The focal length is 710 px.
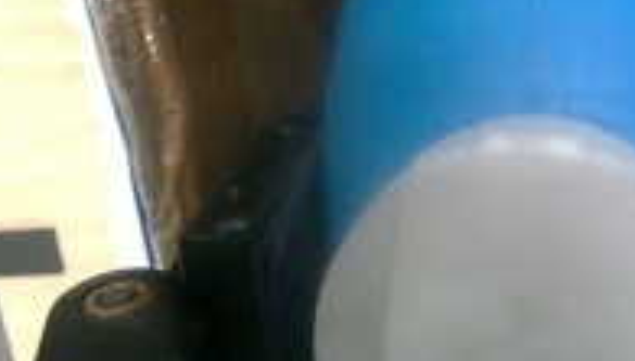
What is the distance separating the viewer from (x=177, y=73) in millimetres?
92

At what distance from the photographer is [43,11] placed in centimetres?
29.9

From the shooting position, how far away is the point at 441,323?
60mm

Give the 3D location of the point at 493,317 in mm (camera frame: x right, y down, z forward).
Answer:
(15, 11, 58)

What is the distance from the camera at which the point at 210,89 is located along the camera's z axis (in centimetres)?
8.3

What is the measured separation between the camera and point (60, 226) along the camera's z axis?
13.18 inches

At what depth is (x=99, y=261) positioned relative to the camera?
0.335 metres

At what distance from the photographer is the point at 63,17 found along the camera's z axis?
0.297m

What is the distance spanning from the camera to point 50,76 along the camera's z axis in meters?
0.308

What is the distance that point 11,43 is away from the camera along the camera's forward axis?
0.310 meters

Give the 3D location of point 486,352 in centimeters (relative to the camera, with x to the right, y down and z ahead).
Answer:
(1.4, 1.4, 5.9)
